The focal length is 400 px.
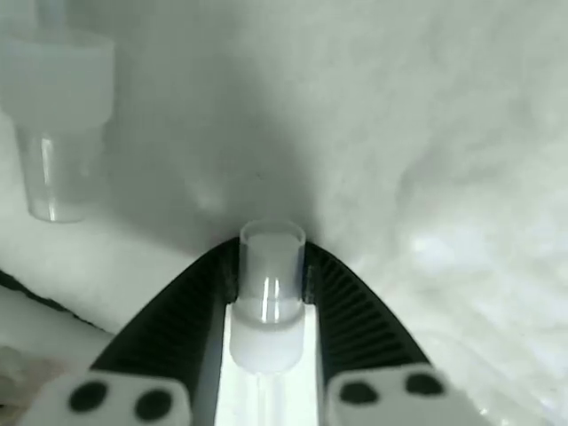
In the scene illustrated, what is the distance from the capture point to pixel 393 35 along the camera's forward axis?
10.0cm

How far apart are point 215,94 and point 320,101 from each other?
0.098ft

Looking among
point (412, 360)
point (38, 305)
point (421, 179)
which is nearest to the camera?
point (412, 360)

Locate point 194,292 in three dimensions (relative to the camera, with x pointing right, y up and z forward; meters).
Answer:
(-0.027, -0.022, 0.109)

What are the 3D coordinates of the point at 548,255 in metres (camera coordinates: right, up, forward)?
(0.080, -0.013, 0.125)

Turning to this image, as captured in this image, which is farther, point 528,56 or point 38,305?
point 38,305

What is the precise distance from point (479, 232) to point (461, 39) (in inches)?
2.26

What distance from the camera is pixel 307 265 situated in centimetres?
12.8

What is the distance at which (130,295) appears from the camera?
0.153 meters

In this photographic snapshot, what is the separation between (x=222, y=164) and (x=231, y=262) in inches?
1.20

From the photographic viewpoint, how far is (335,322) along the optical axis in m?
0.101

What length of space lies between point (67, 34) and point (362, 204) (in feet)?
0.313

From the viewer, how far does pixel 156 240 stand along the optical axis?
14.0cm

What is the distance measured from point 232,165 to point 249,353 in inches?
2.39

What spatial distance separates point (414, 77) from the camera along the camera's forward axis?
0.343 feet

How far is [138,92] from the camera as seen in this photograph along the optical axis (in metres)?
0.115

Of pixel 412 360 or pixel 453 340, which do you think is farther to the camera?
pixel 453 340

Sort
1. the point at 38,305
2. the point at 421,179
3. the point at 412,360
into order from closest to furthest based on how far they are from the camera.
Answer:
the point at 412,360
the point at 421,179
the point at 38,305

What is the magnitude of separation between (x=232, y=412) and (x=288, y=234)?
0.112 metres

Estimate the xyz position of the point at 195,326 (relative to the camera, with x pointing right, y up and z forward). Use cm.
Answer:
(-2.4, -2.8, 9.8)

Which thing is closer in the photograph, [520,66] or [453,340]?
[520,66]

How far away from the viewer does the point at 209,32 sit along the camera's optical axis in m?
0.103

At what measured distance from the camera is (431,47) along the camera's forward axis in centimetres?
10.0
